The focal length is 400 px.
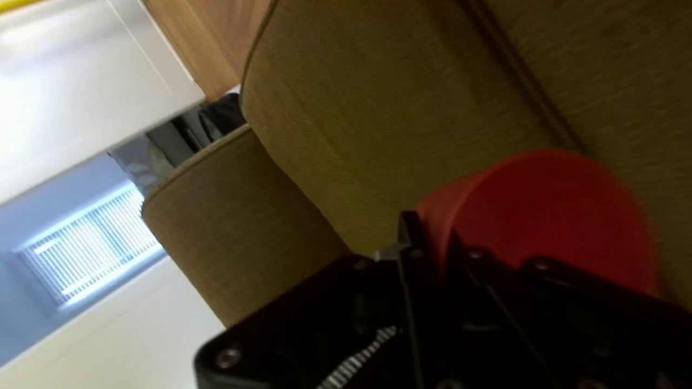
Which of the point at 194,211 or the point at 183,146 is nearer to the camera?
the point at 194,211

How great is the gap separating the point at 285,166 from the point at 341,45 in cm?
36.9

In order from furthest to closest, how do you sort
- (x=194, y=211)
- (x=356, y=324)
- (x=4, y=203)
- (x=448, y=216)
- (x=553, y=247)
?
1. (x=4, y=203)
2. (x=194, y=211)
3. (x=553, y=247)
4. (x=448, y=216)
5. (x=356, y=324)

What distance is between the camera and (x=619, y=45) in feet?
0.739

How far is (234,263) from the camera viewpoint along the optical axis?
0.796 m

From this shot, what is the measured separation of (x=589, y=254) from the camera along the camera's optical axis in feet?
0.596

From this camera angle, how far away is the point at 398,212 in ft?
1.725

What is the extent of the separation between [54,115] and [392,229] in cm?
297.9

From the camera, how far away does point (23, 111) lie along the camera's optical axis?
2.598 meters

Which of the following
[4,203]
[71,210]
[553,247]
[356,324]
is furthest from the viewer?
[71,210]

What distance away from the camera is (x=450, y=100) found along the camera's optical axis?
34.8 cm

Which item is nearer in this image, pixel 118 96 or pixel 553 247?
pixel 553 247

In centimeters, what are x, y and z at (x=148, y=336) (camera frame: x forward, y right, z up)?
(269.4, -135.6, -95.2)

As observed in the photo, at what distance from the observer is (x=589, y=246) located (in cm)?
18.2

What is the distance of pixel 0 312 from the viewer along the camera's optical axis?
2.759 metres

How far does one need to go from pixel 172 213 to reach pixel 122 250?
2733 millimetres

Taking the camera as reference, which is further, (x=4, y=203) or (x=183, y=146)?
(x=183, y=146)

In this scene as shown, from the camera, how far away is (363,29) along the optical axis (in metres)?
0.378

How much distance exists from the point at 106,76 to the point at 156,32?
0.478 meters

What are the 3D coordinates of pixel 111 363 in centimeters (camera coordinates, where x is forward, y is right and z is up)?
(261.1, -155.9, -110.0)

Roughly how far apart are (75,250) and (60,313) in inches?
18.47

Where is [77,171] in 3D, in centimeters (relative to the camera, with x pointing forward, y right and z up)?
(298.4, -203.8, 18.7)

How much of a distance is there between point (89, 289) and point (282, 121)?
3103 mm
